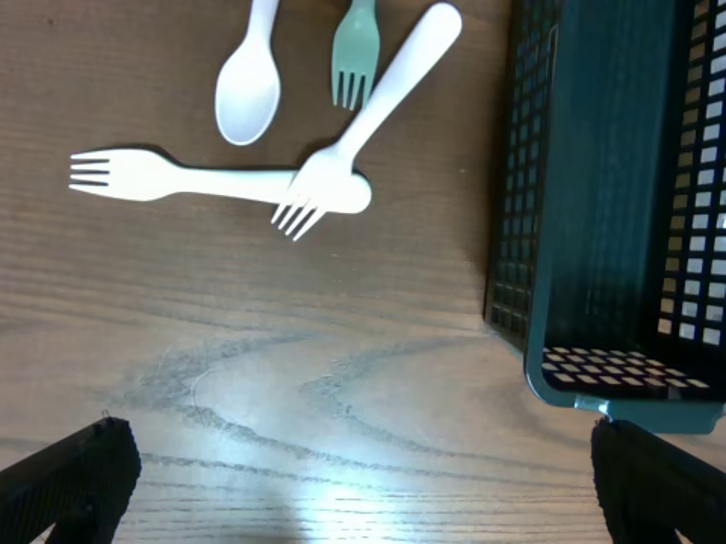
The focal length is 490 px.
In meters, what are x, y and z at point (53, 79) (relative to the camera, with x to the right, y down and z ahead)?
(-0.162, -0.101, 0.253)

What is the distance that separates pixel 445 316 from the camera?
0.294 meters

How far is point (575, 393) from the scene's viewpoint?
8.43 inches

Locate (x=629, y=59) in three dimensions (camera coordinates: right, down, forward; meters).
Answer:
(0.162, -0.129, 0.297)

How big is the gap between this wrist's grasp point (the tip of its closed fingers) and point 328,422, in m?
0.201

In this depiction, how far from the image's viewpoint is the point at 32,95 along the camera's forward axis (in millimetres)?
252

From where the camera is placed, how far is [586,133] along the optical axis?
0.296m

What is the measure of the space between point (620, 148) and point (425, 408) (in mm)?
198

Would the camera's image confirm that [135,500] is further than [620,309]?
No

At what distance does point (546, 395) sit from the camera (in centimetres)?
21.2

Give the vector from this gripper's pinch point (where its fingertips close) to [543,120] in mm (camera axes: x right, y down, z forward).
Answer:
(84, -103, 129)

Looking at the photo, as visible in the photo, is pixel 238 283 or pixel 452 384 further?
pixel 452 384

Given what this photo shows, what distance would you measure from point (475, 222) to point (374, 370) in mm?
106

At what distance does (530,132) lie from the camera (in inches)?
9.59

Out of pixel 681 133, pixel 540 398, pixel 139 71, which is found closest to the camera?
pixel 540 398

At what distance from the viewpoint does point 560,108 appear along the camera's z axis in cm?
20.7

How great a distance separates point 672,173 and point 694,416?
0.488ft

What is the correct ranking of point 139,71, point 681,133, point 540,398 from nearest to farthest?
1. point 540,398
2. point 139,71
3. point 681,133

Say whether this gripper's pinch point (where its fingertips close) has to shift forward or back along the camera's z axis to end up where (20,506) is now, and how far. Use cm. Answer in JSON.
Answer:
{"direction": "back", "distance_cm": 3.1}

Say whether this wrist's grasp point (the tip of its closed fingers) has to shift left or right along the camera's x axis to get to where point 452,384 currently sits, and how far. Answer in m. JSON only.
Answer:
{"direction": "right", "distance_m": 0.056}

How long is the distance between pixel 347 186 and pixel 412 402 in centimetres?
13.3

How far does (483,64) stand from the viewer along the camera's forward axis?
0.287 metres

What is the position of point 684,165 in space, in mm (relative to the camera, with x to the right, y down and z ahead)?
(187, -62, 285)

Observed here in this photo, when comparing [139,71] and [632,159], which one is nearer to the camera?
[139,71]

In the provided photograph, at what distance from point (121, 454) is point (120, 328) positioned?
19.7 cm

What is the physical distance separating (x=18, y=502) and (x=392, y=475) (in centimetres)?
25.7

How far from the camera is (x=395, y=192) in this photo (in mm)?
284
